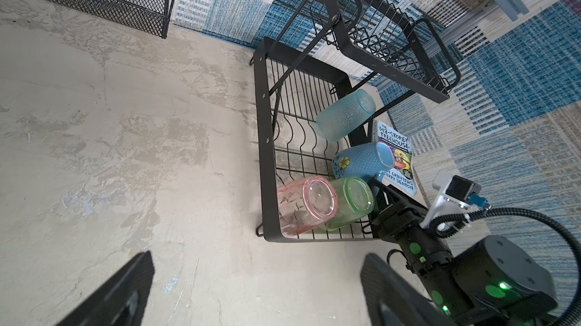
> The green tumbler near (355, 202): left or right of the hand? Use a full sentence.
Measured against the claw, the green tumbler near (355, 202) lies right.
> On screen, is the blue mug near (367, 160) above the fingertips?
Yes.
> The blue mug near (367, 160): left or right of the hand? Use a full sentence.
Measured against the claw, the blue mug near (367, 160) lies right.
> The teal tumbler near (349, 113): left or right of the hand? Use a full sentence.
Measured against the claw, the teal tumbler near (349, 113) lies right.
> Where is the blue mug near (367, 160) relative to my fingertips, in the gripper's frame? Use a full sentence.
The hand-frame displacement from the fingertips to the blue mug near (367, 160) is 21.7 centimetres right, 15.4 centimetres down and 32.0 centimetres forward.
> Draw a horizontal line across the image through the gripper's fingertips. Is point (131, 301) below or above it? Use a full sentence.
Point (131, 301) appears below the gripper's fingertips in the image.
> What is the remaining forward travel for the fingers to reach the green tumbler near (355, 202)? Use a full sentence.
In the pointing direction, the distance still to close between the jaws and the green tumbler near (355, 202) is 22.1 centimetres.
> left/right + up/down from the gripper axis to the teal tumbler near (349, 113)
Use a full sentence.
To center the teal tumbler near (349, 113) on the tool axis, the gripper moves 19.4 centimetres right and 8.7 centimetres down.
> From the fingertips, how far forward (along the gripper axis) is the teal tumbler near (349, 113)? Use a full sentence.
Depth-wise, along the approach, the teal tumbler near (349, 113) lies in front of the fingers by 39.3 centimetres.
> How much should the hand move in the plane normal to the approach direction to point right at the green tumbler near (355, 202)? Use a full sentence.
The alignment correction needed for the green tumbler near (355, 202) in the tool frame is 15.8 centimetres right and 16.8 centimetres down.
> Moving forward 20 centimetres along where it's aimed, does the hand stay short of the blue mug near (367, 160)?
Yes
